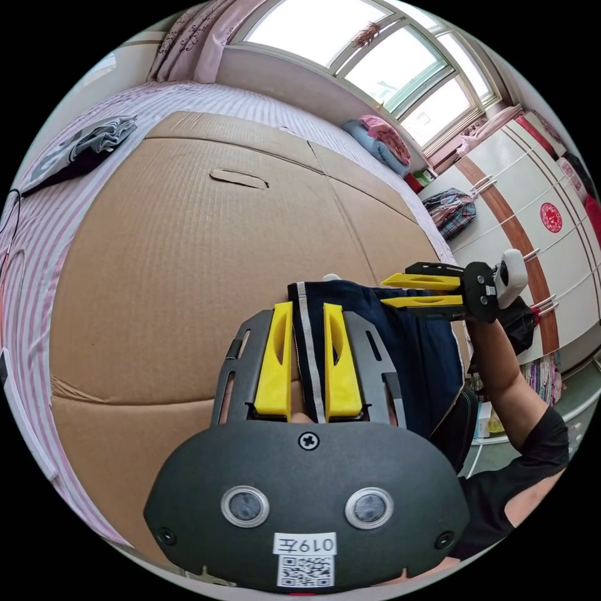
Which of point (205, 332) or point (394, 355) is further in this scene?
point (394, 355)

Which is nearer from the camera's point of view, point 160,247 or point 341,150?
point 160,247

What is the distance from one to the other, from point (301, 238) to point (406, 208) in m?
1.47

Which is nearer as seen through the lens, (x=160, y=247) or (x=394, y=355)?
(x=160, y=247)

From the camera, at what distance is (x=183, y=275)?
27.8 cm

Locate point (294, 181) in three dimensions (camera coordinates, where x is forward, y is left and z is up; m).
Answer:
(0.575, 0.032, 0.468)

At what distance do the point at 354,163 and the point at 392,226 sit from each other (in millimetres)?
666

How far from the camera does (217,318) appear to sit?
0.29 m

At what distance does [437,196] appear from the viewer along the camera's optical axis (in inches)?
104.20

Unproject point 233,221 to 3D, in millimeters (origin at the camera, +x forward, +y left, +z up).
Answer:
(376, 166, 199)

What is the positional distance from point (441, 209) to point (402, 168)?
1196 millimetres

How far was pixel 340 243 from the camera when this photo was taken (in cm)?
55.0

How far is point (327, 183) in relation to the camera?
70.2 cm

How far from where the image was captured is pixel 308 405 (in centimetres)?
29.2

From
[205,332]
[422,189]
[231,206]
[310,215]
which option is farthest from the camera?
[422,189]

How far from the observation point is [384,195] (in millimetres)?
1086

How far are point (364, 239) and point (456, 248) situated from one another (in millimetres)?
3640

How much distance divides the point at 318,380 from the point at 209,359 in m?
0.19

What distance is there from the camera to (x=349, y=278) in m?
0.50

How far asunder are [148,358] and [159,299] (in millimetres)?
101

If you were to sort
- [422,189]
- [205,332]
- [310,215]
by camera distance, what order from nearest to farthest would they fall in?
[205,332] < [310,215] < [422,189]

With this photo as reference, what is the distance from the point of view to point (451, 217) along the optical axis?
2.48 meters

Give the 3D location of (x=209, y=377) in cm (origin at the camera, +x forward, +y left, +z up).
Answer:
(24.6, 15.0, -11.5)
